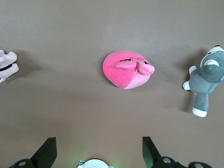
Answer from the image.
- Is pixel x=121, y=87 more in the foreground than the pink toy seen at x=126, y=69? Yes or no?
- no
- Compute the norm of the vector from pixel x=63, y=53 to pixel x=73, y=51. Measure in inches.
- ~1.7 inches
- I want to know how far the grey-and-white husky plush seen at x=208, y=76 is from the camera. Measure in inches.
- ~21.1 inches
